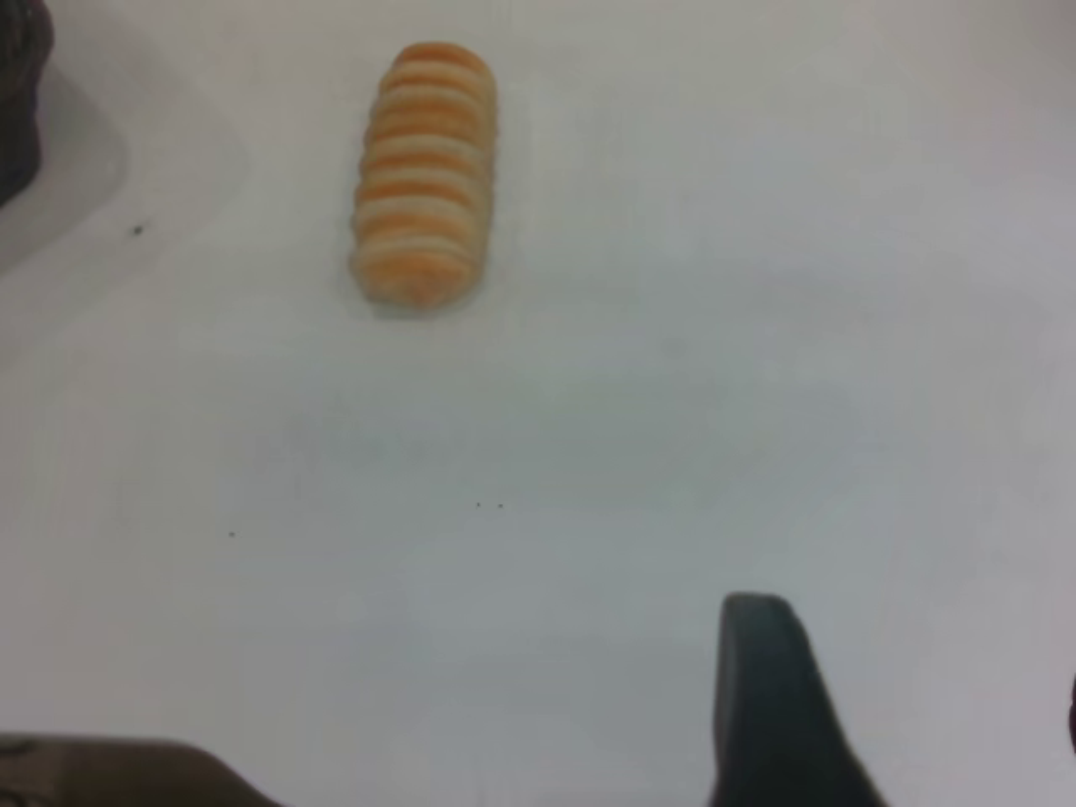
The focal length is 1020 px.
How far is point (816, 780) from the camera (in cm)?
8.6
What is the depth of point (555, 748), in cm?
40.0
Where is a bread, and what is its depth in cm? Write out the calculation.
Location: (424, 197)
Edges: (360, 171), (491, 180)
Apparent size = √((491 - 360)² + (180 - 171)²) = 131 px
Physical size ≈ 6.2 cm
Depth = focal length × physical size / apparent size = 1020 × 6.2 / 131 = 48.3 cm
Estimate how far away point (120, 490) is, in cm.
44.8
